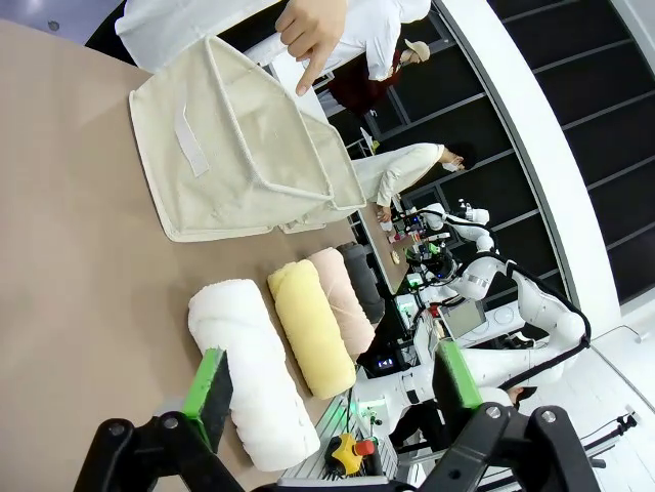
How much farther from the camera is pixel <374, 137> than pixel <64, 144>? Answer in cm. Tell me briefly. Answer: 441.5 cm.
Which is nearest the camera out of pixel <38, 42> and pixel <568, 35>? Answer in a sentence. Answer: The closer one is pixel <38, 42>.
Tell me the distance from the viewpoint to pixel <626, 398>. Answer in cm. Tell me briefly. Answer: Maybe 263.4 cm.
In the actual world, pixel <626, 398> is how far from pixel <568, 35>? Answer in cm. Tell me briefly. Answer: roughly 465.7 cm
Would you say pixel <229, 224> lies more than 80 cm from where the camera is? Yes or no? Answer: No.
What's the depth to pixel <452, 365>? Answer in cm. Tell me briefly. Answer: About 12.1 cm from the camera.
